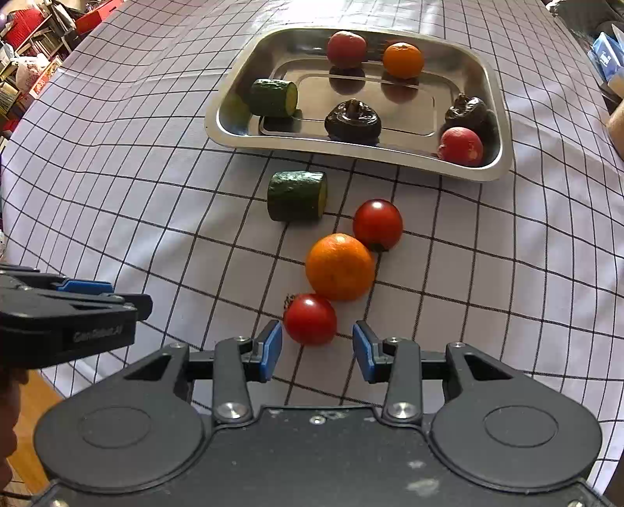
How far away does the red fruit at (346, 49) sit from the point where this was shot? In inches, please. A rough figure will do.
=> 9 in
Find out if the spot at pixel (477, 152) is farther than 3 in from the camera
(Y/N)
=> Y
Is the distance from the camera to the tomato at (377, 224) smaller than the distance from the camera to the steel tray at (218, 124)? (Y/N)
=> Y
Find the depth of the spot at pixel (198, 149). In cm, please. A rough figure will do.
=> 25 cm
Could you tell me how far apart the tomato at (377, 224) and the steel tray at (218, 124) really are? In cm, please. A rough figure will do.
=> 15 cm
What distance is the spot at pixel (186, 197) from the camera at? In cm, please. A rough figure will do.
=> 23 cm
